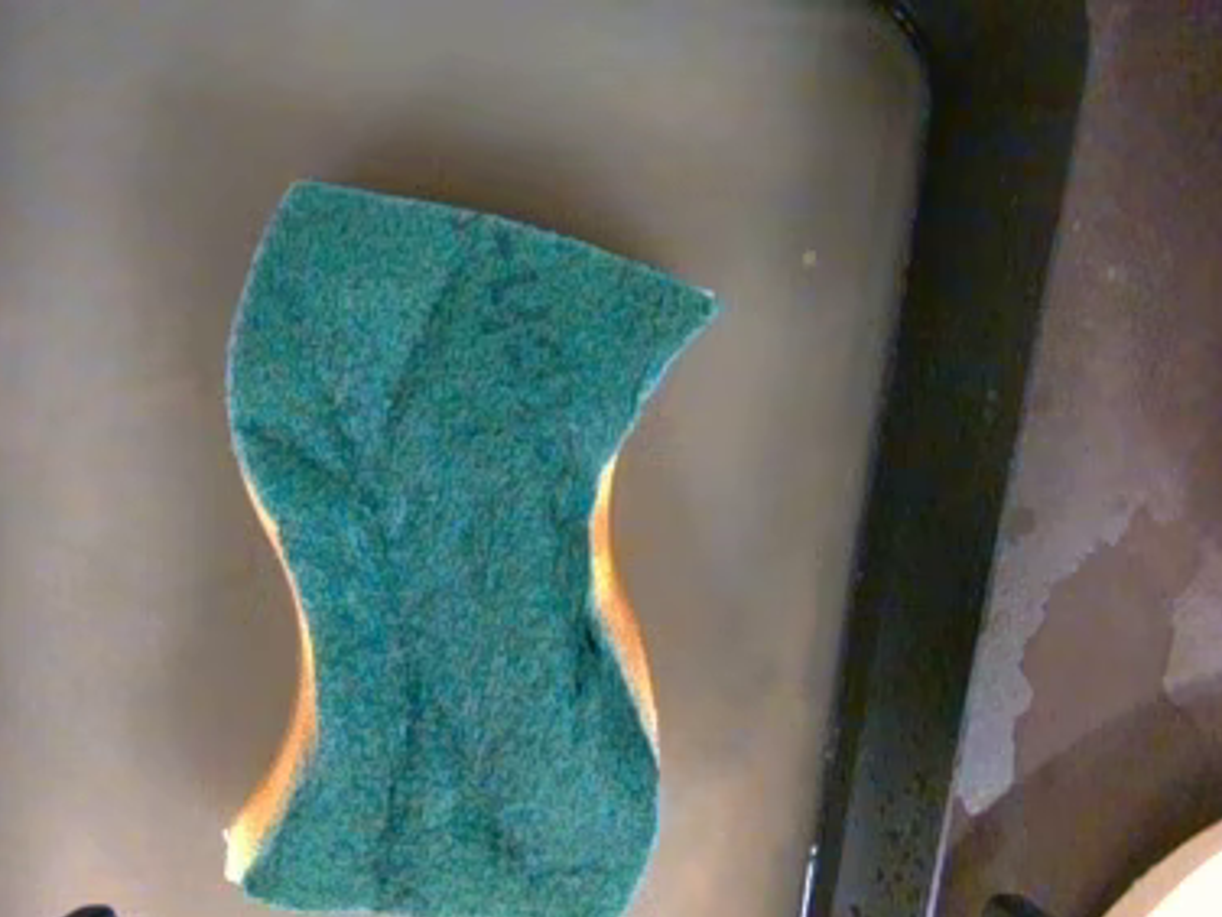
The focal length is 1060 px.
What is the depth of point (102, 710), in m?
0.194
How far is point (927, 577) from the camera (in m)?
0.188
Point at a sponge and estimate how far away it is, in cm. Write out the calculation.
Pixel: (459, 346)
Edges: (406, 914), (484, 216)
Span in pixels = √((484 − 406)² + (914 − 216)²) = 702 px
Physical span ≈ 11.2 cm
Depth = focal length × physical span / span in pixels = 1060 × 11.2 / 702 = 16.9 cm
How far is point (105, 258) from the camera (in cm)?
17.7
